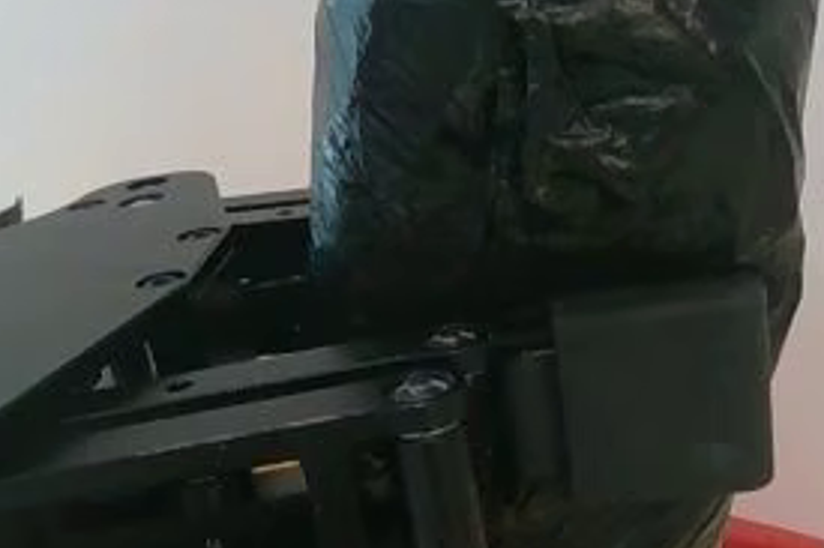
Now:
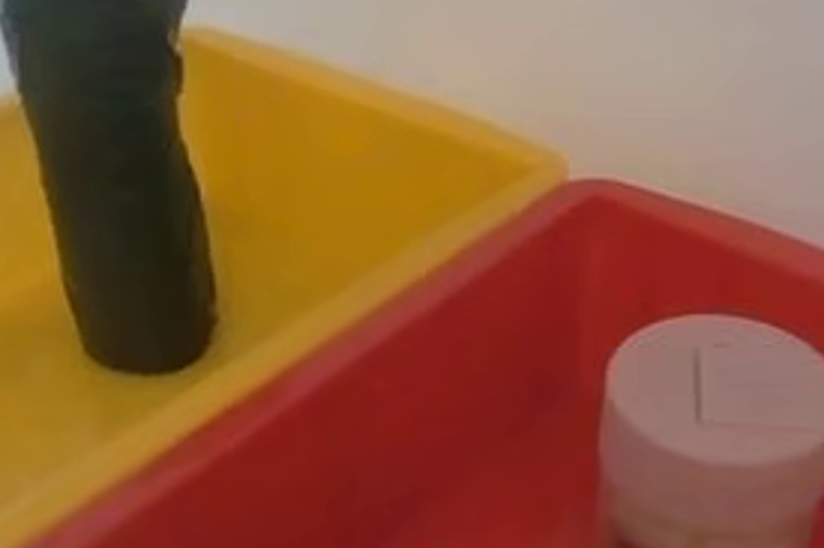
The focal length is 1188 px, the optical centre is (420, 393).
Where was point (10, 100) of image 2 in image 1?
out of view
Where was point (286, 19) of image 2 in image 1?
hidden
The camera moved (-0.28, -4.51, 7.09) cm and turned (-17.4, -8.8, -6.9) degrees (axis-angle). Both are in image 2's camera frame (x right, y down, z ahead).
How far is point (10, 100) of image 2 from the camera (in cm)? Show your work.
Same point in image 1: out of view, so can't triangulate
Depth by eye ≈ 38.7 cm
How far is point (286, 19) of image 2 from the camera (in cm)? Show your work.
Same point in image 1: hidden, so can't triangulate
Depth by eye ≈ 49.9 cm
